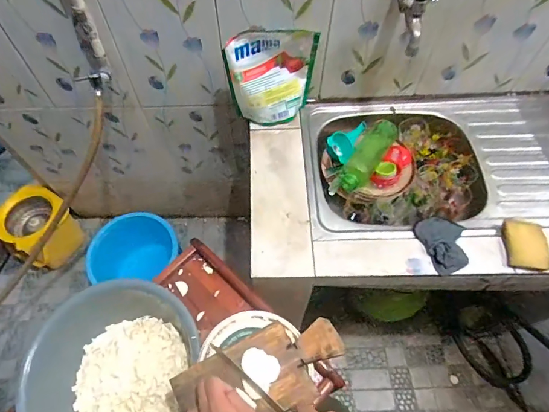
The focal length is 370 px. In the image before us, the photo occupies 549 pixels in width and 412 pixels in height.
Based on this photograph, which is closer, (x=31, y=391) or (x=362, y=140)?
(x=31, y=391)

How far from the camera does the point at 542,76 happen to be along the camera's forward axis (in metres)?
0.949

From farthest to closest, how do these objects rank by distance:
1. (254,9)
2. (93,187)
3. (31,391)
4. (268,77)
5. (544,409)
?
(93,187) > (544,409) > (268,77) > (254,9) > (31,391)

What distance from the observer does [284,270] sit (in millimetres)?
767

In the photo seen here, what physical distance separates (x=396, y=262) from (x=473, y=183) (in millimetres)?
288

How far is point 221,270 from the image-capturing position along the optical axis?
842mm

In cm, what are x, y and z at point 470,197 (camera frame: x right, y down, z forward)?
(45.2, -1.9, 88.9)

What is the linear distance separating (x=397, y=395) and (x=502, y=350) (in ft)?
1.192

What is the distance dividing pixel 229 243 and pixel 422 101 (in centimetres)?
91.2

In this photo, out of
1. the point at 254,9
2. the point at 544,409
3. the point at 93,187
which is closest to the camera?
the point at 254,9

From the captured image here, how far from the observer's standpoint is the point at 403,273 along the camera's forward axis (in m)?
0.771

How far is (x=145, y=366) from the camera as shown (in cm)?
66.8

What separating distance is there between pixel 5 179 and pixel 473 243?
1977 mm

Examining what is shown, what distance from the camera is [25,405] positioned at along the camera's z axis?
1.887 ft

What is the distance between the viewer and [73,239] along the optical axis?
1.464 m

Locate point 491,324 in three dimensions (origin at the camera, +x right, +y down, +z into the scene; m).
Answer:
(0.692, 0.379, 1.235)

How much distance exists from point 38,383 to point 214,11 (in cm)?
79.1

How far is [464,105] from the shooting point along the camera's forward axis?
101.0cm

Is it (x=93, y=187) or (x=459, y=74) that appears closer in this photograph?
(x=459, y=74)

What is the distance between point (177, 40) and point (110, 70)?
0.195m

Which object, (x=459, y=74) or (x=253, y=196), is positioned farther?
(x=459, y=74)

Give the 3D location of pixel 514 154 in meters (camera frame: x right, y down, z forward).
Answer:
(0.564, -0.122, 0.913)

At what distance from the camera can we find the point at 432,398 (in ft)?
4.148
